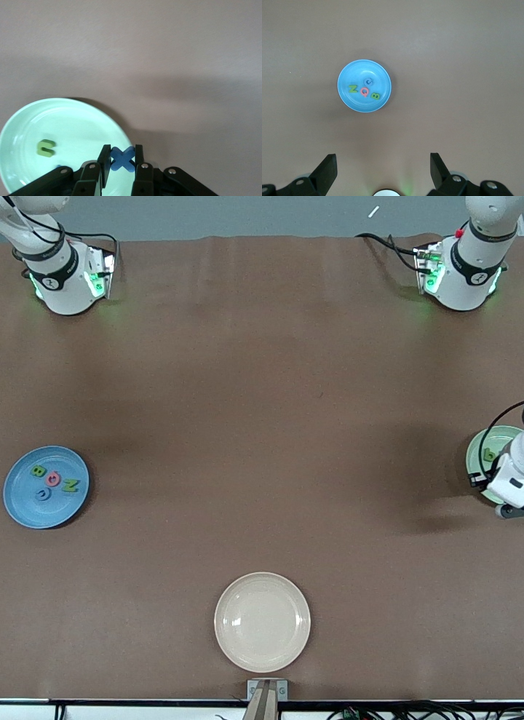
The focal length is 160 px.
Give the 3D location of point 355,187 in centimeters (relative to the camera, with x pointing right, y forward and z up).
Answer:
(-17.9, 72.6, -41.2)

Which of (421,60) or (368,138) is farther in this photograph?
(368,138)

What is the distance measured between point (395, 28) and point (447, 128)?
0.440m

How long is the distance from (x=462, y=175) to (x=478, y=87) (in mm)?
405

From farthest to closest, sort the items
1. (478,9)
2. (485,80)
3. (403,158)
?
(403,158)
(485,80)
(478,9)

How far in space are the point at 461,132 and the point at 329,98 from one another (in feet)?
1.812

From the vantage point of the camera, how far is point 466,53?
578 mm

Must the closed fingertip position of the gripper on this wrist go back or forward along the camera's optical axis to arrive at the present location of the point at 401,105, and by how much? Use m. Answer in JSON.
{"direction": "forward", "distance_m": 0.465}

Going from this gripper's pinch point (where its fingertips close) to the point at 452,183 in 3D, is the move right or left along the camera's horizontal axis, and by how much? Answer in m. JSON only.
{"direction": "right", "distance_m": 0.048}

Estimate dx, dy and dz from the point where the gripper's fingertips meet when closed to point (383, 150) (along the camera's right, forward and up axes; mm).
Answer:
(-34, 514, -163)

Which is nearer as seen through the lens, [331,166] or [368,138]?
[331,166]

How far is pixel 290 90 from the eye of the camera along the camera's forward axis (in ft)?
2.012

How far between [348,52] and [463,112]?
50.5cm

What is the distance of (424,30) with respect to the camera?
0.560 meters

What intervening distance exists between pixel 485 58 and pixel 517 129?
33.6 centimetres

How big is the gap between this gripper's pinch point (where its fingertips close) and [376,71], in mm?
458

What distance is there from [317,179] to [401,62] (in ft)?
1.699

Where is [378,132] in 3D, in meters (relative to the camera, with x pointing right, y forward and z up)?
(-0.062, 0.657, -0.141)

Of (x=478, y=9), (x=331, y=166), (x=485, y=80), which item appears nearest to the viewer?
(x=331, y=166)

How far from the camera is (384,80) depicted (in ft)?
1.952

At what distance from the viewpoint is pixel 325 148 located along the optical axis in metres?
0.675

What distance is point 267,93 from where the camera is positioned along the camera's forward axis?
2.021 feet

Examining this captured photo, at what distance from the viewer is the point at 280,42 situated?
0.569 metres

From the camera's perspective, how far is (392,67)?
0.591 m

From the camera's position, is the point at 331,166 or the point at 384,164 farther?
the point at 384,164

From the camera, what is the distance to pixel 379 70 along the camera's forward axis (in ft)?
1.916

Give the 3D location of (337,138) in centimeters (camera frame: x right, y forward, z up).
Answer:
(-23.5, 66.4, -16.9)
